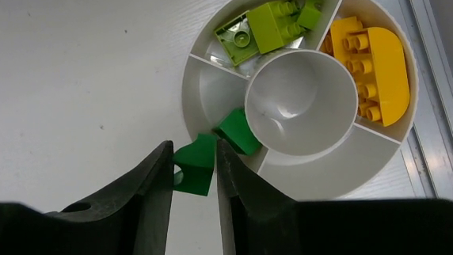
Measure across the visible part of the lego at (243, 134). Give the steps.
Physical size ≈ 3.3 cm
Opposite edges: (226, 117), (257, 149)
Apparent size = √((257 − 226)² + (149 − 117)²) = 45 px
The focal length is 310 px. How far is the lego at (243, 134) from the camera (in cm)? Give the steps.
Depth = focal length × physical size / apparent size = 310 × 3.3 / 45 = 22.7 cm
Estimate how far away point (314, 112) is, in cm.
23.8
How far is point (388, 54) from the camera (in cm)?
19.1
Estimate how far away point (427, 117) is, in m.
0.30
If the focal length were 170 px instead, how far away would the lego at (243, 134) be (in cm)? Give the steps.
Depth = focal length × physical size / apparent size = 170 × 3.3 / 45 = 12.5 cm
